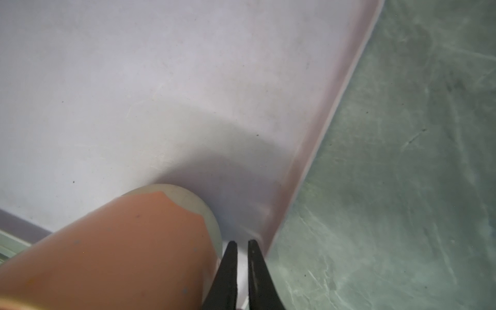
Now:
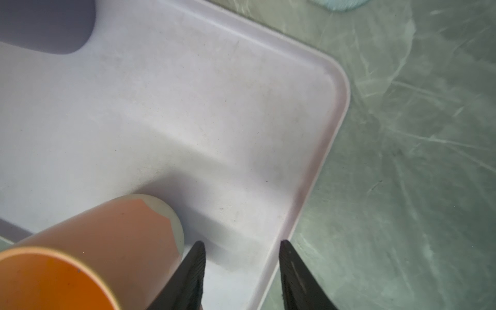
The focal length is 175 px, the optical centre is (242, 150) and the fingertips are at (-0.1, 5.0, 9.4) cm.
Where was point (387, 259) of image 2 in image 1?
[424, 237]
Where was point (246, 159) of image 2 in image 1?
[228, 105]
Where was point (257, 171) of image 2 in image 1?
[245, 121]
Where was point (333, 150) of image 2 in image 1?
[353, 86]
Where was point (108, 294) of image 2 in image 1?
out of view
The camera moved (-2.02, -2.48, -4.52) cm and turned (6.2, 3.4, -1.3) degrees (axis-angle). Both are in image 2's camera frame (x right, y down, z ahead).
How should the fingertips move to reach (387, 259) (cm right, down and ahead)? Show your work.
Match in image 1: (424, 237)
Lens distortion: small
Without the rotation = (424, 237) rotated by (-6.2, -3.4, 1.3) degrees = (412, 260)
Shift in x = 412 − 387 = 25 px
Pixels from centre = 412 − 242 = 170 px
Depth = (focal length × move right − pixels from centre × move ahead) / shift = (175 × (-2.02) − 170 × (-4.52)) / 25 = (-353.5 − (-768.4)) / 25 = 414.9 / 25 = 16.6 cm
Right of the camera ≈ 13.9 cm
Down from the camera ≈ 9.8 cm
From the fingertips = (right, down, depth) − fingertips = (13.9, 9.8, 16.6) − (-0.1, 5.0, 9.4) = (14.0, 4.8, 7.2) cm
Is that point where the fingertips would close? no
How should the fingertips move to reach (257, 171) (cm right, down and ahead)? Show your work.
Match in image 1: (245, 121)
Lens distortion: small, but non-square pixels can throw off triangulation
Depth ≈ 17.0 cm
Right of the camera = (x − centre x) × depth / focal length = (257 − 242) × 17.0 / 175 = 1.5 cm
Down from the camera = (y − centre y) × depth / focal length = (171 − 150) × 17.0 / 175 = 2.0 cm
From the fingertips = (right, down, depth) − fingertips = (1.5, 2.0, 17.0) − (-0.1, 5.0, 9.4) = (1.6, -3.0, 7.6) cm
Is that point where the fingertips would close? no
